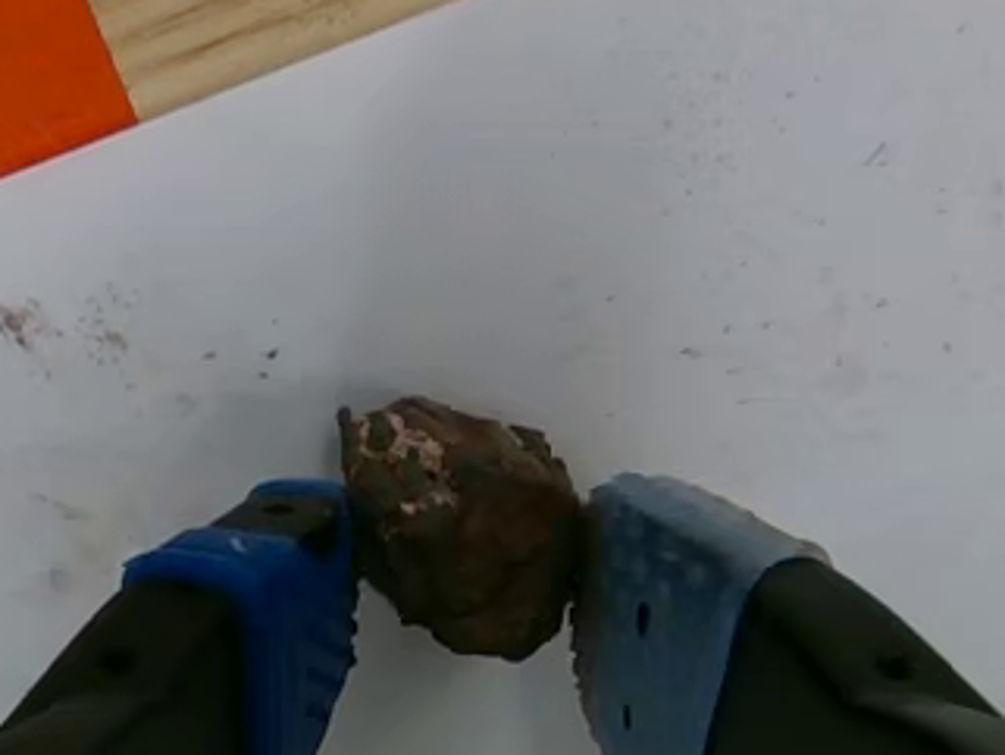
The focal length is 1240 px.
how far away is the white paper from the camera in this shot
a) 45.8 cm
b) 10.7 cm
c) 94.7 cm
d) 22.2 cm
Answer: b)
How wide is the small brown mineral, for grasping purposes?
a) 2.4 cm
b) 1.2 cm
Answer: a)
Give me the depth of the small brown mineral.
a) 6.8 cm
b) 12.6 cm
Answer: b)
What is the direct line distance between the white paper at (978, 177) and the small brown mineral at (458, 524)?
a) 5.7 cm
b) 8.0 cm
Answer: a)
